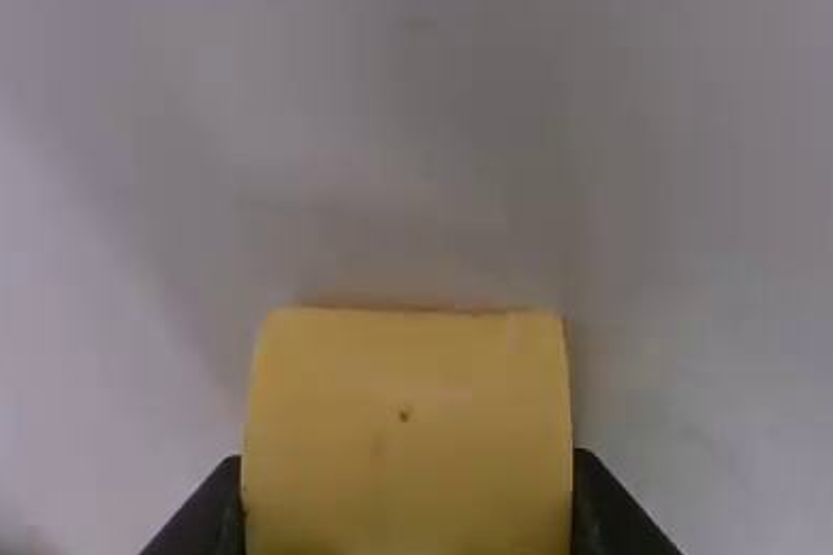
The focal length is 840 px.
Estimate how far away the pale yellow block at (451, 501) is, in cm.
8.0
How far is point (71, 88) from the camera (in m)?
0.088
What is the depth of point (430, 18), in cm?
7.7
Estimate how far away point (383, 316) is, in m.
0.091
